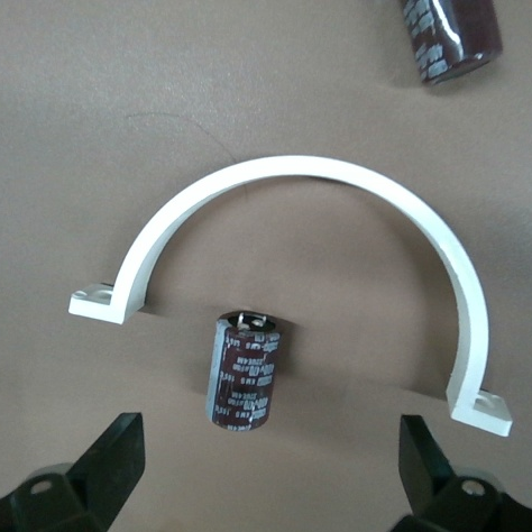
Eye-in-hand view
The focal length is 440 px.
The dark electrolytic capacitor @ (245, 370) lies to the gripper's left.
